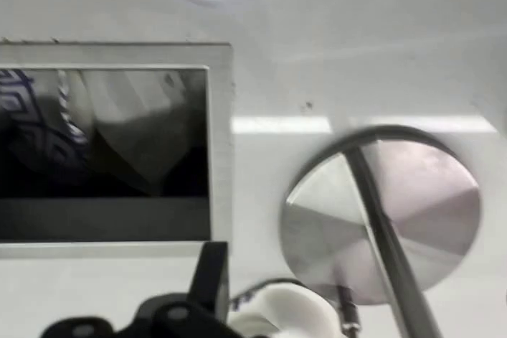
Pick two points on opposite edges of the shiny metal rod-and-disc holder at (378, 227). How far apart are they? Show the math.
Real size: about 16.1 cm
Edge pixels: (281, 236), (457, 264)
Size in the image = sqrt((457 - 281)^2 + (264 - 236)^2) = 178 px
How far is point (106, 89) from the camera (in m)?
0.545
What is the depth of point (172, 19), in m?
0.359
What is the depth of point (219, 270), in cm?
13.6
